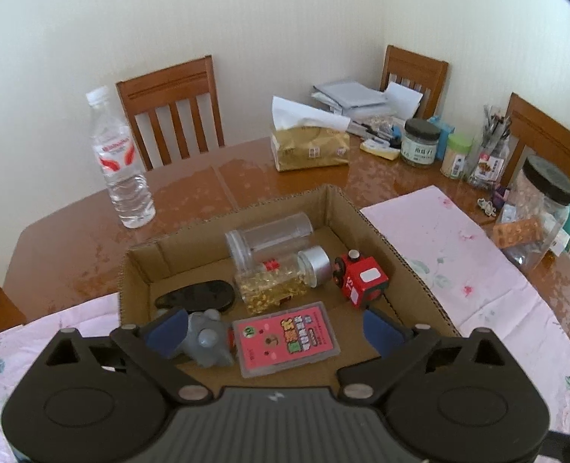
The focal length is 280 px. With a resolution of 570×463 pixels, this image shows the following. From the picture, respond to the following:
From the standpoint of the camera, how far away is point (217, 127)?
106.6 centimetres

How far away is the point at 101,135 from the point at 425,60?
1.289 metres

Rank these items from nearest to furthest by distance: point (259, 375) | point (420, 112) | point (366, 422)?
1. point (366, 422)
2. point (259, 375)
3. point (420, 112)

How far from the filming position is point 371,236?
10.65 inches

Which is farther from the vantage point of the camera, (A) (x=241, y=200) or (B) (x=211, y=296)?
(A) (x=241, y=200)

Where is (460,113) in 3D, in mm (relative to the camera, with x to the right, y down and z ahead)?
(768, -523, 974)

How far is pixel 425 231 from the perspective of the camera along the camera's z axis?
359 millimetres

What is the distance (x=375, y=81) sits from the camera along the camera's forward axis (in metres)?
1.339

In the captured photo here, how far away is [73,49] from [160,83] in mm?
407

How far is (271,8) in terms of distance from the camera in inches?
35.23

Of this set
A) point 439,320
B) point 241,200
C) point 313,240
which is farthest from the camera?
point 241,200

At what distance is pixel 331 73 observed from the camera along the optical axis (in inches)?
47.83

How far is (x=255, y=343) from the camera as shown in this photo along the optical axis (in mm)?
228

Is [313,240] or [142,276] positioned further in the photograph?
[313,240]

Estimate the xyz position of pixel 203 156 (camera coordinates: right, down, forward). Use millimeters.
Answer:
(-166, -154, 544)

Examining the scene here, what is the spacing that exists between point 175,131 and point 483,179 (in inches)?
41.37

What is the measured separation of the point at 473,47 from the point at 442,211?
95.9 centimetres

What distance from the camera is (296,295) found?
0.282 m

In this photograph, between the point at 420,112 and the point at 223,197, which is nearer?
the point at 223,197

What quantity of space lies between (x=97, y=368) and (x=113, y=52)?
45.15 inches

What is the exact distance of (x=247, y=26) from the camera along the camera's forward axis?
911 millimetres

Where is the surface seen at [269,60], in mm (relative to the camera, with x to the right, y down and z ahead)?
(-60, -743, 1056)

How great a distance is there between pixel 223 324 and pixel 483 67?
1.241 meters
